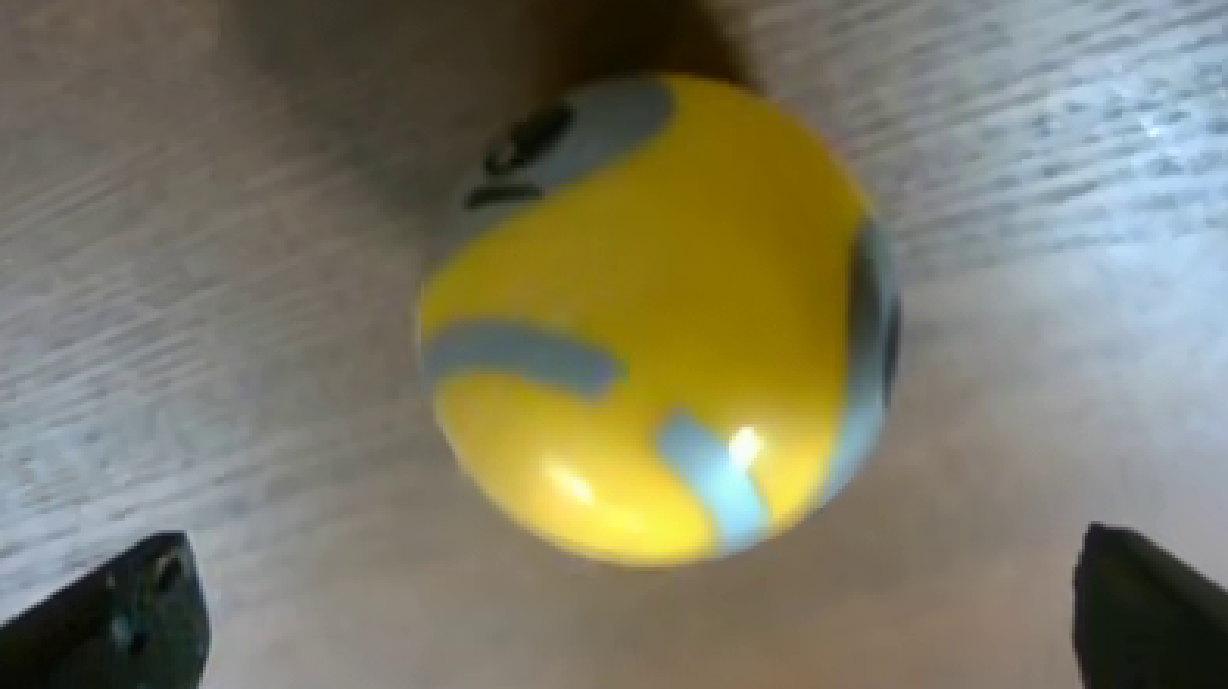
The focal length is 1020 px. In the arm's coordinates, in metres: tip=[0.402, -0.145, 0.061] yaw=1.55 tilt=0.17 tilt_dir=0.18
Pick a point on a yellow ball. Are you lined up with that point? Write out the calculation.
Yellow ball: pixel (649, 313)
Where the gripper would land: (609, 503)
Offset right in the image ~ 0.004 m
Offset up in the image ~ 0.019 m
Image right, in the arm's axes = (cos(yaw), sin(yaw)) = (cos(1.55), sin(1.55)) = (0.021, 1.000)
Image up, in the arm's axes = (-sin(yaw), cos(yaw)) = (-1.000, 0.021)
Move = offset right * image right + offset up * image up = 0.004 * (0.021, 1.000) + 0.019 * (-1.000, 0.021) = (-0.019, 0.004) m
Target = tip + move = (0.402, -0.145) + (-0.019, 0.004) = (0.383, -0.141) m
Distance to move = sqrt((-0.019)**2 + 0.004**2) = 0.019 m
Lined up (within 0.02 m)? 0.019 < 0.02, so yes
